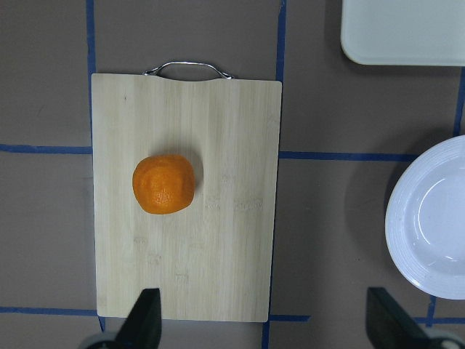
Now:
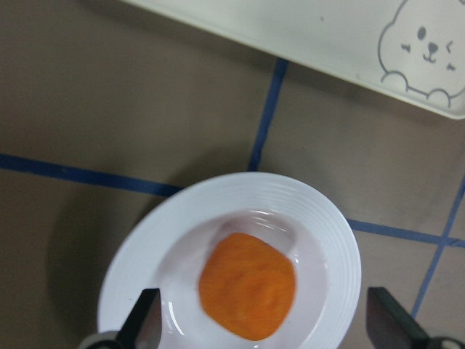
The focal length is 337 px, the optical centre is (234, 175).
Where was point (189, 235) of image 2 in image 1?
[427, 179]
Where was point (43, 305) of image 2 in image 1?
[346, 232]
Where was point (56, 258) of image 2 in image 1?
[350, 204]
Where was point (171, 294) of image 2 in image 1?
[419, 219]
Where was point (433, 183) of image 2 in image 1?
out of view
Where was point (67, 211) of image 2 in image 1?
[354, 177]
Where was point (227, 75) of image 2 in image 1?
[430, 84]
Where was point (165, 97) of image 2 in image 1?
[397, 105]
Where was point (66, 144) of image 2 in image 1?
[350, 141]
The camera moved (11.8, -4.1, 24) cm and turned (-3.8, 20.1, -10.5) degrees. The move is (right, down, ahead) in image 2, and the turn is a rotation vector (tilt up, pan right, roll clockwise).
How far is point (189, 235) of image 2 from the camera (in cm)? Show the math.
In image 1: (427, 179)
Lens distortion: small
Corrected for the turn = (427, 179) rotated by (3.8, -20.1, 10.5) degrees = (291, 178)
Disparity in x = 291 - 189 = 102 px
Pixels from centre = 291 - 234 = 57 px
Depth = (focal length * move right - pixels from centre * move ahead) / disparity = (337 * 11.8 - 57 * 24) / 102 = (3976.6 - 1368) / 102 = 2608.6 / 102 = 25.6 cm
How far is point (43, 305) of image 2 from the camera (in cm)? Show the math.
In image 1: (346, 232)
Lens distortion: small
Corrected for the turn = (346, 232) rotated by (3.8, -20.1, 10.5) degrees = (215, 215)
Disparity in x = 215 - 43 = 172 px
Pixels from centre = 215 - 234 = -19 px
Depth = (focal length * move right - pixels from centre * move ahead) / disparity = (337 * 11.8 - (-19) * 24) / 172 = (3976.6 - (-456)) / 172 = 4432.6 / 172 = 25.8 cm
